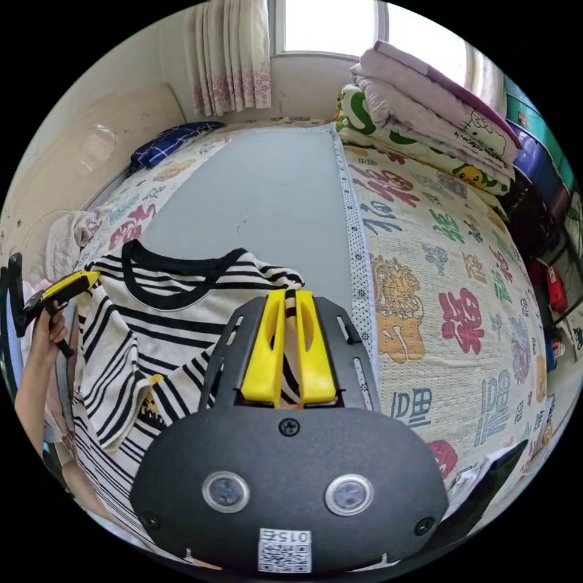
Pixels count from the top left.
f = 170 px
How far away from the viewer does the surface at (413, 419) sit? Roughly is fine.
around 8 inches
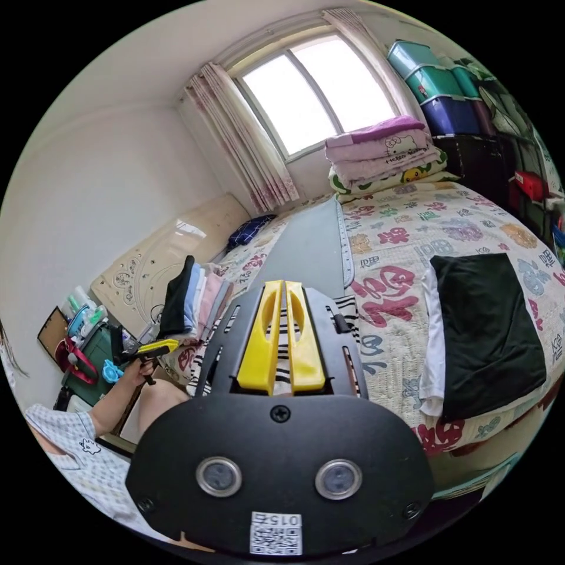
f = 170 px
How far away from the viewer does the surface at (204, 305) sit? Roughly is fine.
around 36 inches
